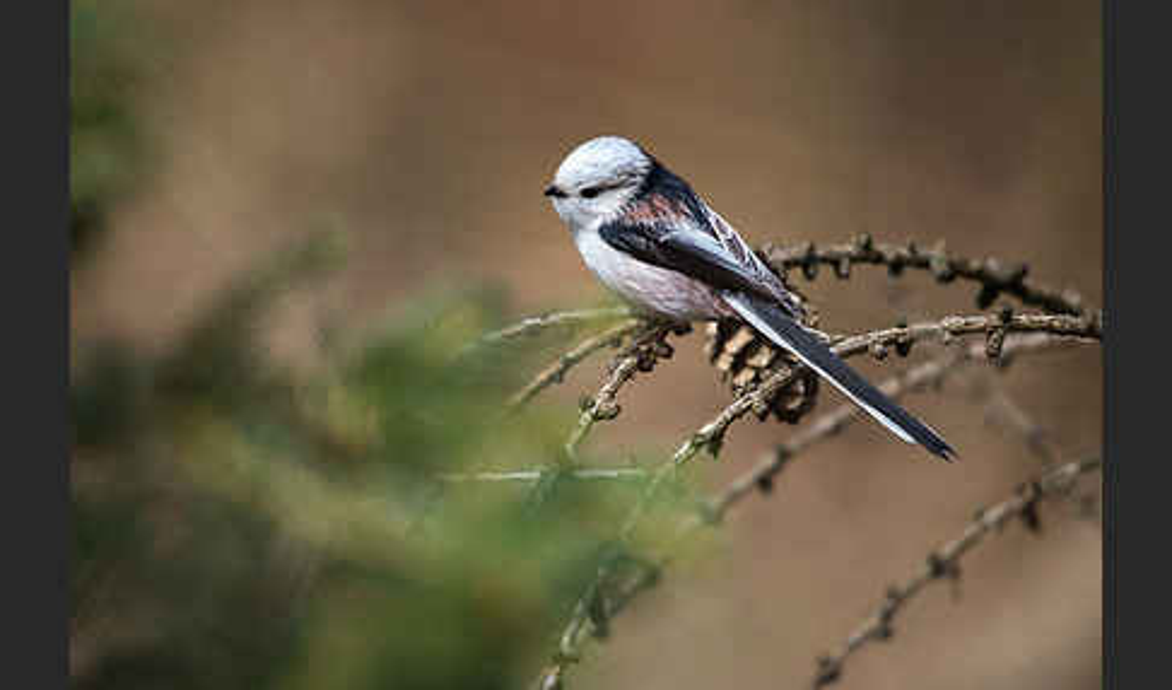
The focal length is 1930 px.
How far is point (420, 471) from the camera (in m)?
0.369
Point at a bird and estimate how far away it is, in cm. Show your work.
Pixel: (695, 266)
Opposite edges: (560, 165), (951, 459)
Size in the image = √((951 − 560)² + (459 − 165)²) = 489 px
Physical size ≈ 12.8 cm
Distance = focal length × physical size / size in the image = 1930 × 12.8 / 489 = 50.5 cm
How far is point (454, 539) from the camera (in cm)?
32.7
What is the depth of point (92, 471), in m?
0.453
